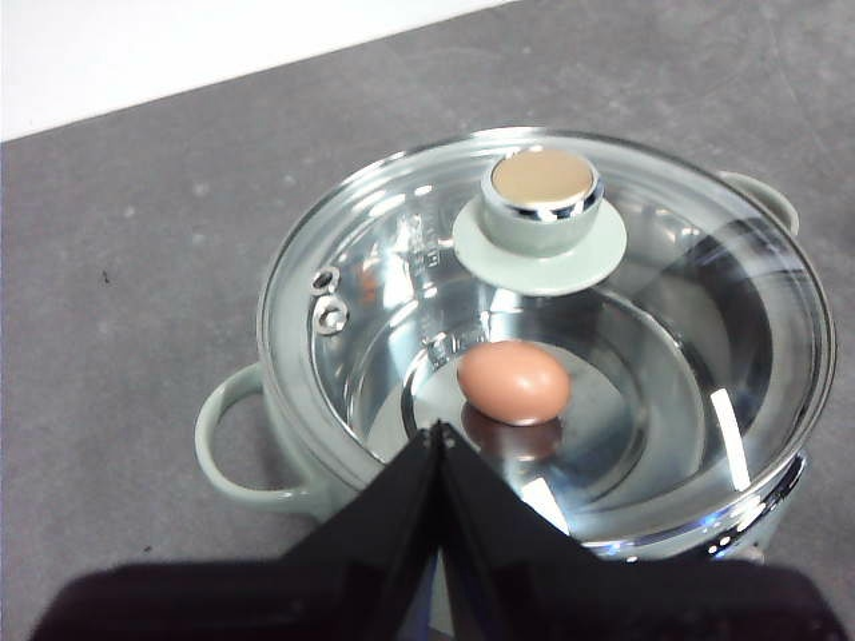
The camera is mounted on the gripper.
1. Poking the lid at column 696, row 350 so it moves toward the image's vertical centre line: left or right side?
right
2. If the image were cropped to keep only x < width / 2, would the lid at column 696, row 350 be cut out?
yes
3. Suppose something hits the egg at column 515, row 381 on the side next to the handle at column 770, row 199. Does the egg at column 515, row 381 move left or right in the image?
left
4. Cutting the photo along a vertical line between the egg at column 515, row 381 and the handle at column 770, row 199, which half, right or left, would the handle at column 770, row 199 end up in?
right
